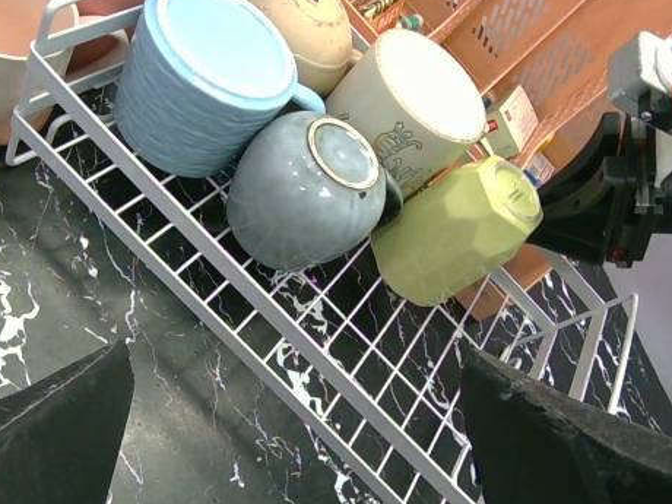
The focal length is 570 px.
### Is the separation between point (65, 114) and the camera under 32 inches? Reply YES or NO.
YES

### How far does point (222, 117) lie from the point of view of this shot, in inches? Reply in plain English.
The depth is 13.3 inches.

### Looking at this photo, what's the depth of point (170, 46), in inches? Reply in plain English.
Depth: 12.5 inches.

